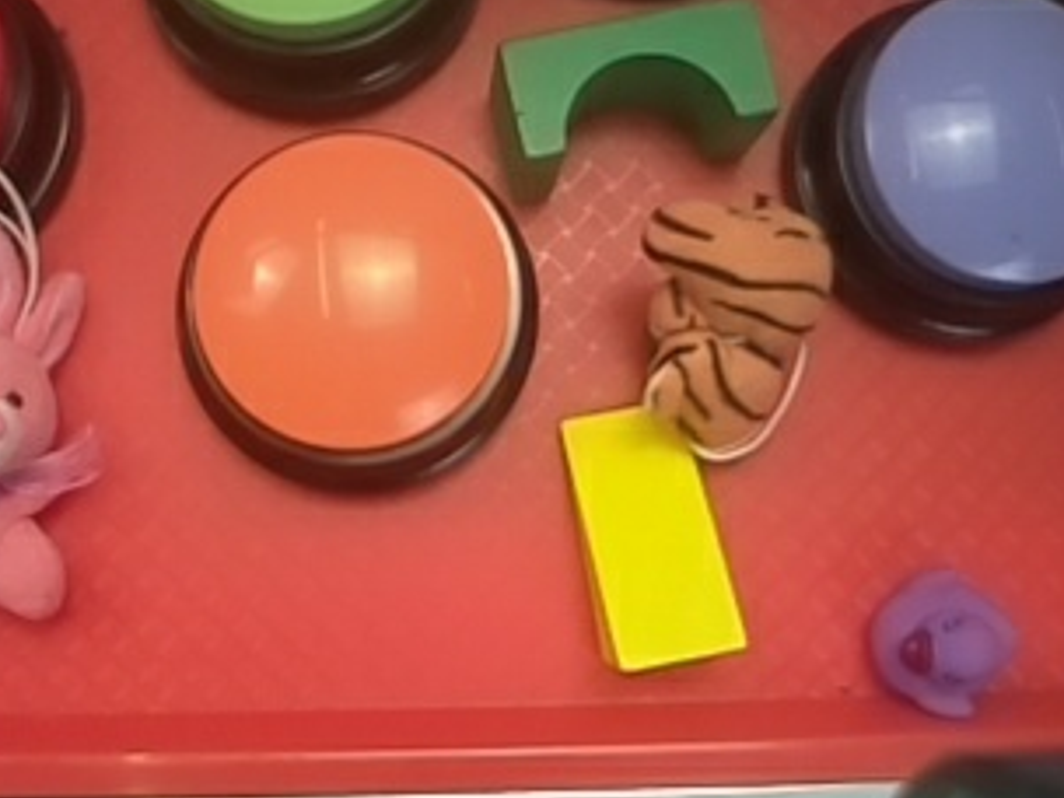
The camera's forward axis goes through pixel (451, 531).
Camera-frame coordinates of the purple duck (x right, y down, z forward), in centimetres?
(12.0, 2.6, 27.7)

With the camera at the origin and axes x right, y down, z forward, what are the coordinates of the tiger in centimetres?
(6.5, -4.9, 26.1)

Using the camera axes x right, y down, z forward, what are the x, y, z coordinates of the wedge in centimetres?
(4.7, 0.2, 27.8)

